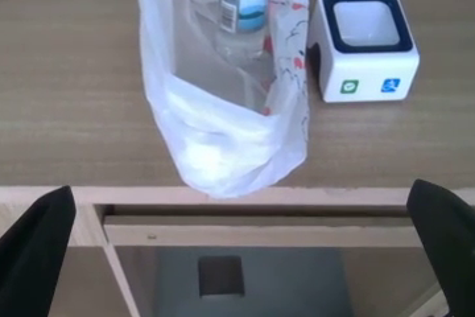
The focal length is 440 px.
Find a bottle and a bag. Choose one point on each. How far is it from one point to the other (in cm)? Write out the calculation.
Bottle: pixel (232, 35), depth ≈ 48.0 cm
Bag: pixel (230, 110), depth ≈ 32.0 cm
Difference in the image plane ≈ 12.4 cm
Depth difference = 48.0 − 32.0 = 16.0 cm
Total distance = √(difference in the image plane² + depth difference²) = √(12.4² + 16.0²) = 20.2 cm
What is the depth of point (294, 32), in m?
0.388
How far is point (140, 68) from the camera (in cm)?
51.2
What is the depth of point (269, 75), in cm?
46.8
